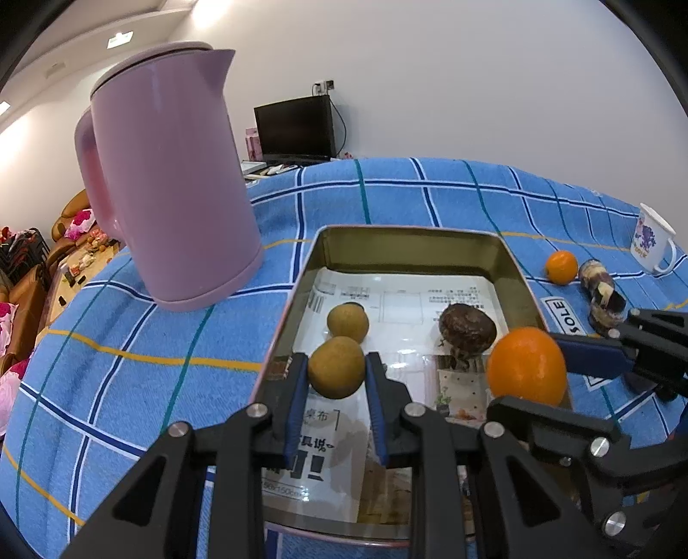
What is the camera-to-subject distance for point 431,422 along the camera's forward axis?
0.070 m

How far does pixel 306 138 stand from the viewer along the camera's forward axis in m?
1.560

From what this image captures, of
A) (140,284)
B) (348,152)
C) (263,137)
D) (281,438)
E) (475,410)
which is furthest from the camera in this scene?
(263,137)

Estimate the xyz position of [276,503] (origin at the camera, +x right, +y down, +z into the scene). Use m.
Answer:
(-0.029, 0.101, 0.095)

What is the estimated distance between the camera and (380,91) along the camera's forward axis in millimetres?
1178

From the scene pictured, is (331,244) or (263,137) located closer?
(331,244)

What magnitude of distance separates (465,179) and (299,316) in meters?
0.285

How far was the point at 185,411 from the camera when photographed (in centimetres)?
13.7

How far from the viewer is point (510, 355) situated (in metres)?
0.082

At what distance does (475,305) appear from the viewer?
187 mm

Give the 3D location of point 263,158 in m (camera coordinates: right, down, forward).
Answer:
(-0.621, -1.137, 1.936)

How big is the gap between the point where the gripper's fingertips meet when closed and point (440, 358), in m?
0.072

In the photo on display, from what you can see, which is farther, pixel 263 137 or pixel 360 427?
pixel 263 137

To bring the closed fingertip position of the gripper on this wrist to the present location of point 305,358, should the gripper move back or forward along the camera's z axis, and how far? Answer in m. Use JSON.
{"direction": "back", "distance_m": 0.018}

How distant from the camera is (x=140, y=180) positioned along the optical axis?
0.457ft

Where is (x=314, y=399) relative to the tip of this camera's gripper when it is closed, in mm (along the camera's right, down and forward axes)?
(-13, 25, 11)

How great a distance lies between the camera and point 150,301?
0.746 ft

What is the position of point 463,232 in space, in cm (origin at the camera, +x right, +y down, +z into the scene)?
(10.0, -4.8, 18.6)

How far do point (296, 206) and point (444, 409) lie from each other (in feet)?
0.872

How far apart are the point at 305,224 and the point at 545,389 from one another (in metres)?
0.281

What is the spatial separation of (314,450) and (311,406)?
0.027 m

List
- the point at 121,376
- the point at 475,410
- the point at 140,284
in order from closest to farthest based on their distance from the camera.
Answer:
the point at 475,410 → the point at 121,376 → the point at 140,284

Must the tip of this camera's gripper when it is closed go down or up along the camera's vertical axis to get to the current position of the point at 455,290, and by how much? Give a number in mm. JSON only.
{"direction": "up", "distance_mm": 38}

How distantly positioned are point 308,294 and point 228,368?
78mm

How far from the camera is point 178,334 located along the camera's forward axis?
19.1 cm

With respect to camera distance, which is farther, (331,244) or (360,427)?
(331,244)

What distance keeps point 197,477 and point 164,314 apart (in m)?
0.204
